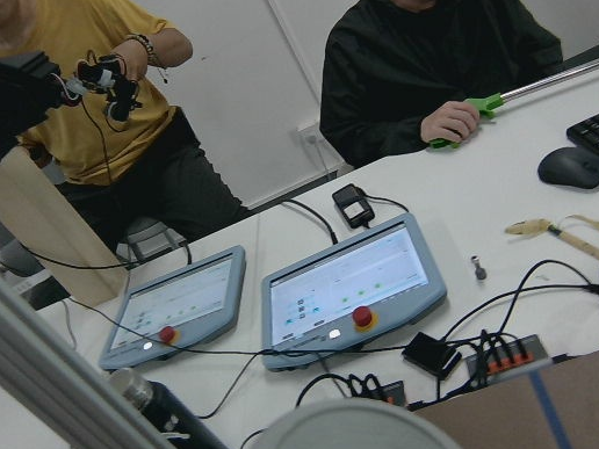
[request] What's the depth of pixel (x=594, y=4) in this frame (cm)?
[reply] 192.5 cm
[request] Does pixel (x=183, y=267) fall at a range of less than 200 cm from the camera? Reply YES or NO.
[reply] YES
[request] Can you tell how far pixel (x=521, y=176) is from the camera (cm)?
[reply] 93.7 cm
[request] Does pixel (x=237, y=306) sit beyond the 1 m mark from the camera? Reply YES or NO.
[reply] NO
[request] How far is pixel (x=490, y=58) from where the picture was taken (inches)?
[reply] 47.7 in
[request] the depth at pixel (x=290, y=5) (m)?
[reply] 2.141 m
